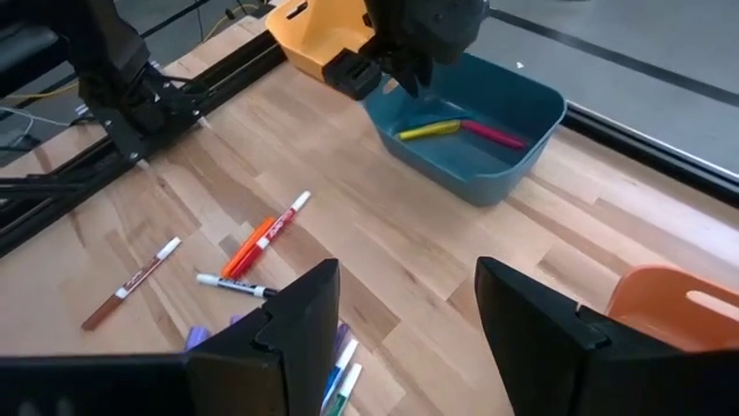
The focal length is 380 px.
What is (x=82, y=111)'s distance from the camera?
0.643 metres

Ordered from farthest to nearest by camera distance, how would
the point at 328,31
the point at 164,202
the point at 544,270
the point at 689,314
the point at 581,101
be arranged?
the point at 581,101 > the point at 328,31 > the point at 164,202 > the point at 544,270 > the point at 689,314

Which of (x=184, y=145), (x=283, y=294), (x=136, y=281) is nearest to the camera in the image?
(x=283, y=294)

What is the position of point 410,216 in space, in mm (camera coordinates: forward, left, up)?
(439, -40, -9)

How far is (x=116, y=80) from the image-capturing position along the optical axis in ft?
1.543

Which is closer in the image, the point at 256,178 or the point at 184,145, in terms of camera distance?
the point at 256,178

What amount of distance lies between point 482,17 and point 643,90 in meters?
1.783

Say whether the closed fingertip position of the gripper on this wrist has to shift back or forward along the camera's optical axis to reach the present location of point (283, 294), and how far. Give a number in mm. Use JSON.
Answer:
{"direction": "back", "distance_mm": 28}

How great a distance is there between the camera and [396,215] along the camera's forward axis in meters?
0.443

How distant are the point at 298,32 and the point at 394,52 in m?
0.341

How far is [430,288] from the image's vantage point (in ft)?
1.278

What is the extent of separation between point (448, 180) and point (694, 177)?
0.261m

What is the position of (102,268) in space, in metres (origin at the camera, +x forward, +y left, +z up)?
(0.468, 0.347, -0.075)

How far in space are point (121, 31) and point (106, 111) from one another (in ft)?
0.600

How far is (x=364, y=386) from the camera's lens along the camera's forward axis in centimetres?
34.9

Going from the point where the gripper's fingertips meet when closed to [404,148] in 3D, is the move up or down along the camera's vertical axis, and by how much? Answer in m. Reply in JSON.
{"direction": "up", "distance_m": 0.089}

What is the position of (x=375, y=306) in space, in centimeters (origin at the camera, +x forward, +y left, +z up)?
(38.8, 0.0, -10.1)

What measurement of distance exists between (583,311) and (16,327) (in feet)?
2.002

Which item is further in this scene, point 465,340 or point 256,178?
point 256,178

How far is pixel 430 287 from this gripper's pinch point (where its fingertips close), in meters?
0.292

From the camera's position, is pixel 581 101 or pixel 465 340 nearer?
pixel 465 340

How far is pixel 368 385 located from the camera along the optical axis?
349mm

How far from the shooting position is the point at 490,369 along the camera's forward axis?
34.0cm

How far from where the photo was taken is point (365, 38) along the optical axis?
0.624 meters

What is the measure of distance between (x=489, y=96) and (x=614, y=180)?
0.578 ft

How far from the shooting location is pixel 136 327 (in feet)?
1.370

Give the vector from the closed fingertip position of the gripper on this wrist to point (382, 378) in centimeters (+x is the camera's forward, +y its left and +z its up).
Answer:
(24.1, 0.4, -14.0)
